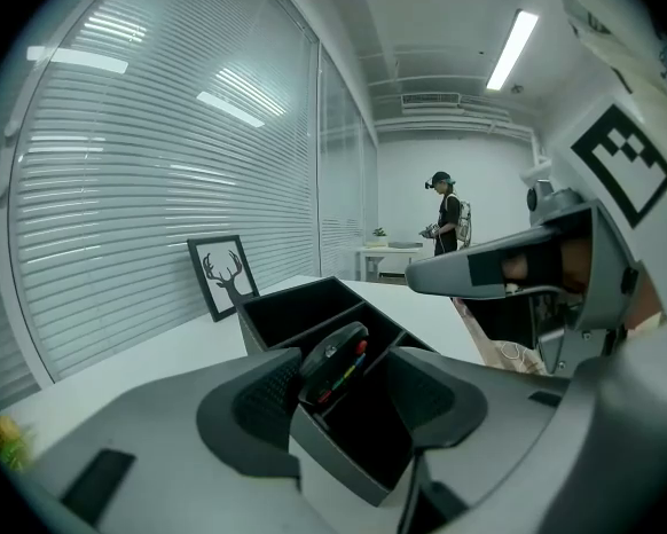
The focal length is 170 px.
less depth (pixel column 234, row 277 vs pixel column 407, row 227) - pixel column 234, row 277
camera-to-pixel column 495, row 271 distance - 0.08 meters
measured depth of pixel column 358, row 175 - 1.64 meters
